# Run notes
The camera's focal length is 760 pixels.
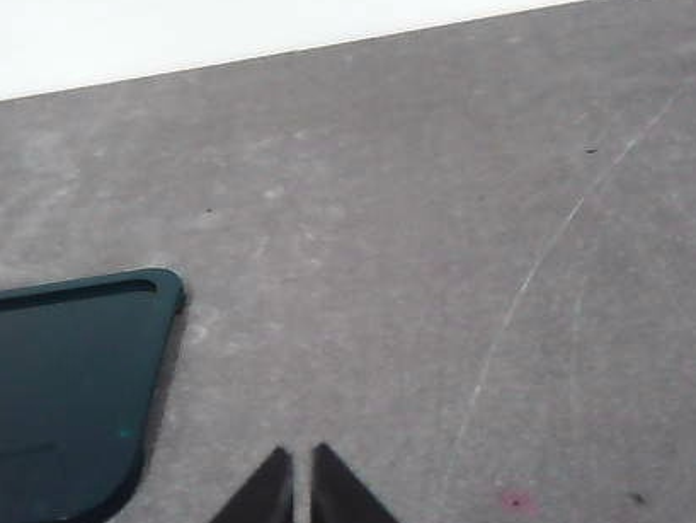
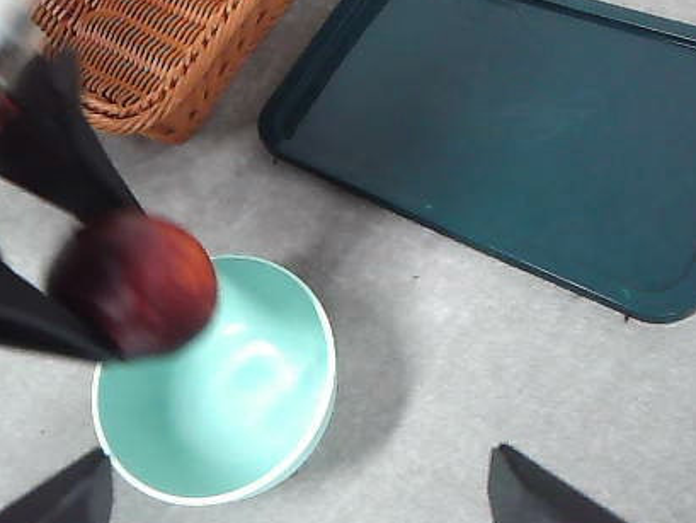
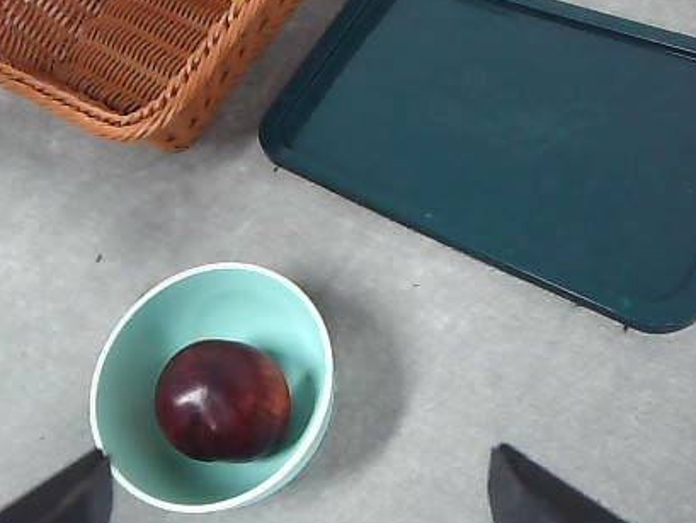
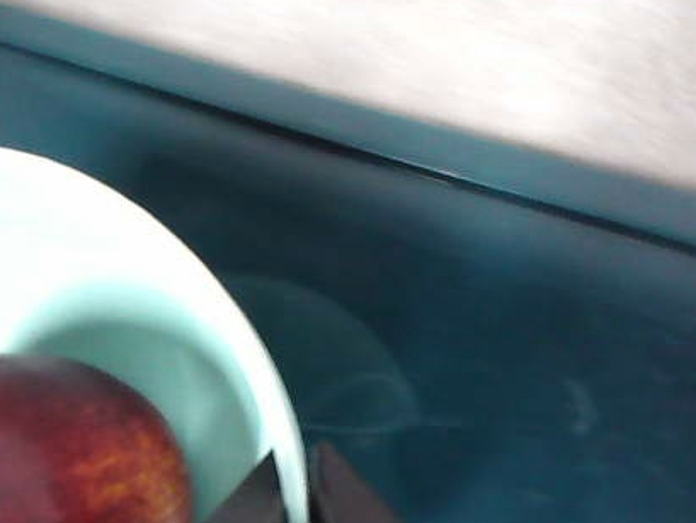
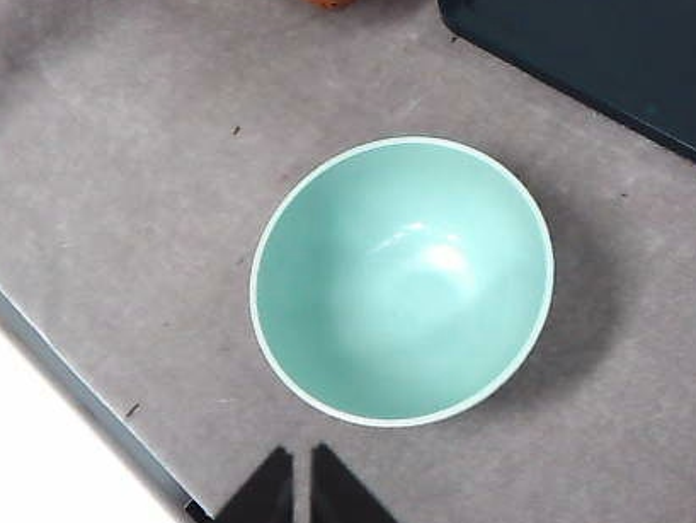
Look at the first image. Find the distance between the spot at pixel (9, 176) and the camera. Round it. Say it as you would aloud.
Fifty-five centimetres

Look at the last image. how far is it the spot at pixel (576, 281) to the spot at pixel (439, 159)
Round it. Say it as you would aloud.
Eight centimetres

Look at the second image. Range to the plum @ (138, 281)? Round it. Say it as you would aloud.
Twenty-six centimetres

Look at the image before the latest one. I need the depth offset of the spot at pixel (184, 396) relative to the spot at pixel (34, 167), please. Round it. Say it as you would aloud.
Four centimetres

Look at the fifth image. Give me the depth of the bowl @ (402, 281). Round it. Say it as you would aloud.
Thirty-six centimetres

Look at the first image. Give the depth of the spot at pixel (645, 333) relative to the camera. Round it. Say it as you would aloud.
Thirty-two centimetres

